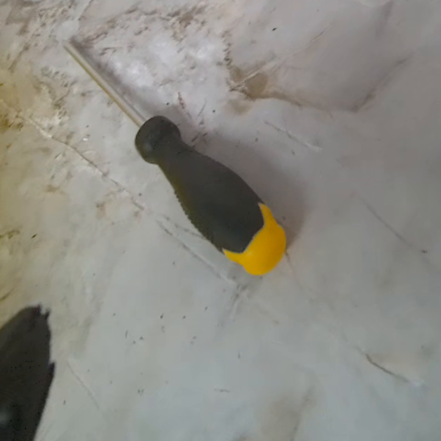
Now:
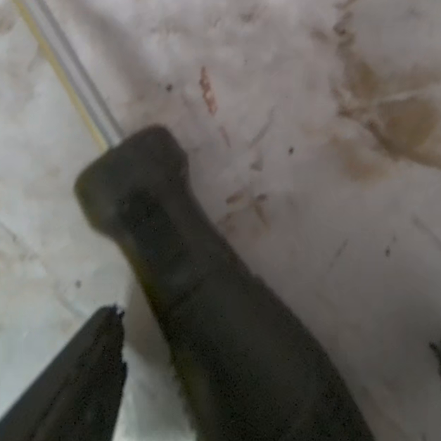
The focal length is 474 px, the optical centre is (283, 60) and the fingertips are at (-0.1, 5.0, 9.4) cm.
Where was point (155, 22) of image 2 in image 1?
[160, 81]
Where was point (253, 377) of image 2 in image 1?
[196, 186]
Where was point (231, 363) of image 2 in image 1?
[188, 184]
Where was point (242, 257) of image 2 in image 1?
[201, 153]
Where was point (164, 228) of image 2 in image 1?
[165, 144]
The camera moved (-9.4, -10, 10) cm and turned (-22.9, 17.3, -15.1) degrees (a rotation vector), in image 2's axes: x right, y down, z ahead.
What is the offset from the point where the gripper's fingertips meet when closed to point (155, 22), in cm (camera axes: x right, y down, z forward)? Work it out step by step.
In image 1: (160, 81)
Lens distortion: small
Corrected for the turn = (160, 81) rotated by (22.9, -17.3, 15.1) degrees = (-4, -192)
Parallax in y = -192 - 22 = -214 px
Pixels from centre = -192 - 60 = -252 px
Depth = (focal length * move down - pixels from centre * move ahead) / parallax = (474 * (-10) - (-252) * 10) / (-214) = (-4740 - (-2520)) / (-214) = -2220 / (-214) = 10.4 cm
Right of the camera = (x - centre x) * depth / focal length = (155 - 283) * 10.4 / 474 = -2.8 cm
Down from the camera = (y - centre y) * depth / focal length = (22 - 60) * 10.4 / 474 = -0.8 cm
From the fingertips = (right, down, depth) - fingertips = (-2.8, -0.8, 10.4) - (-0.1, 5.0, 9.4) = (-2.7, -5.8, 1.0) cm
Would the fingertips close on that exact spot? no
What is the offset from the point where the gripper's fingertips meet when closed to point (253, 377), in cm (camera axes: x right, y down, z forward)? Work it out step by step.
In image 1: (196, 186)
Lens distortion: small
Corrected for the turn = (196, 186) rotated by (22.9, -17.3, 15.1) degrees = (29, -53)
Parallax in y = -53 - 377 = -430 px
Pixels from centre = -53 - 60 = -113 px
Depth = (focal length * move down - pixels from centre * move ahead) / parallax = (474 * (-10) - (-113) * 10) / (-430) = (-4740 - (-1130)) / (-430) = -3610 / (-430) = 8.4 cm
Right of the camera ~ -0.5 cm
Down from the camera ~ 5.3 cm
From the fingertips = (right, down, depth) - fingertips = (-0.5, 5.3, 8.4) - (-0.1, 5.0, 9.4) = (-0.4, 0.3, -1.0) cm
Would the fingertips close on that exact spot? yes
